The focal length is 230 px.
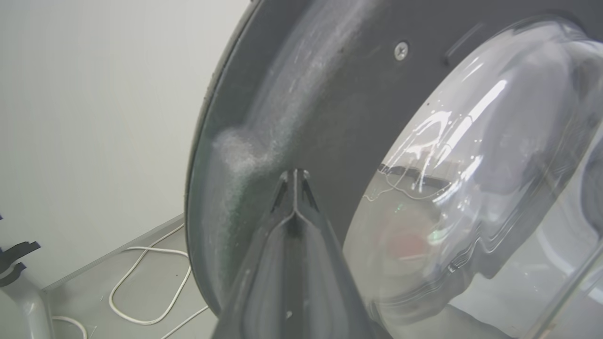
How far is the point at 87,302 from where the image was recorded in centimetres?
63.8

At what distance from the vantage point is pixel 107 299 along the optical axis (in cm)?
64.5

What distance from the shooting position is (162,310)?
62.0cm

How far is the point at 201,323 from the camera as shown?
1.924 feet

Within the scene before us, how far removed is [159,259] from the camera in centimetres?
77.1

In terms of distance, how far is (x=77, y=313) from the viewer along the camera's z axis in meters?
0.607

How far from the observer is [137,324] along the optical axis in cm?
58.4
